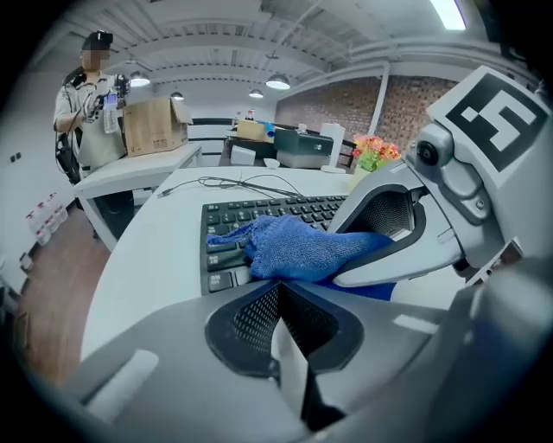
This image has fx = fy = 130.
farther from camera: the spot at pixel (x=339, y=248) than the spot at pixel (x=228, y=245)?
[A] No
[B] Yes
A
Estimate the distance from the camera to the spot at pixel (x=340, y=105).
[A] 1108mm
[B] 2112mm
B
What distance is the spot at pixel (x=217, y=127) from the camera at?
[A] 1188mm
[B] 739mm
A
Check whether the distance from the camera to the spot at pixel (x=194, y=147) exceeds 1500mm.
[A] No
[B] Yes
A
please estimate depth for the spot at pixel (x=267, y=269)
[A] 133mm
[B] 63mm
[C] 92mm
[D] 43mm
C
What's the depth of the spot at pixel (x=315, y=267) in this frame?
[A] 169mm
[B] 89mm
B
